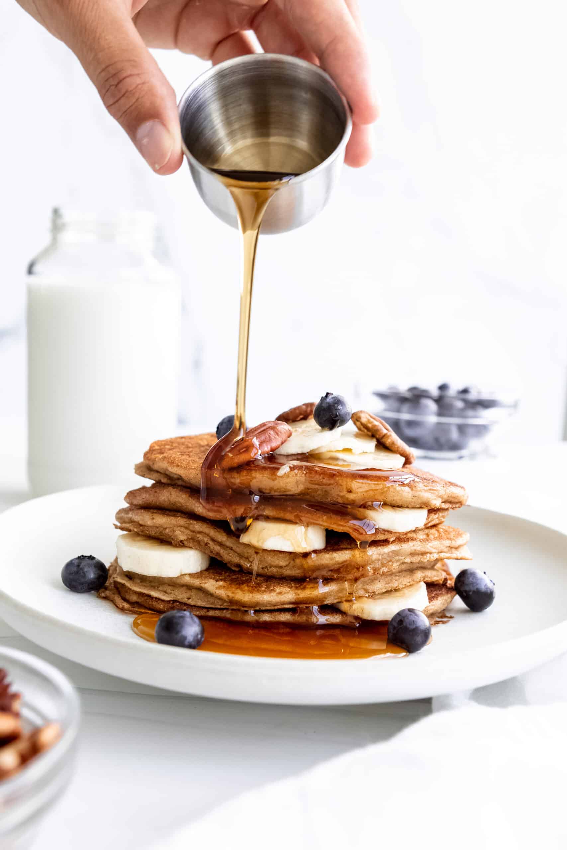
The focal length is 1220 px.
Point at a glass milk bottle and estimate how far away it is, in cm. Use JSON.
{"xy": [99, 352], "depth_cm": 51.3}
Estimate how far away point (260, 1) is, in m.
0.533
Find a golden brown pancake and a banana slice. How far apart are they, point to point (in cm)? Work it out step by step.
Golden brown pancake: at (287, 615), depth ≈ 38.0 cm
Banana slice: at (157, 557), depth ≈ 38.9 cm
Offset across the image ≈ 4.5 cm
Depth offset = 38.9 - 38.0 = 0.9 cm
Distance = √(offset across the image² + depth offset²) = √(4.5² + 0.9²) = 4.6 cm
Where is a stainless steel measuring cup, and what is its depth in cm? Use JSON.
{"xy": [266, 133], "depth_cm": 43.8}
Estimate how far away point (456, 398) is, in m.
0.678
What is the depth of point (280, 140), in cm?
43.9
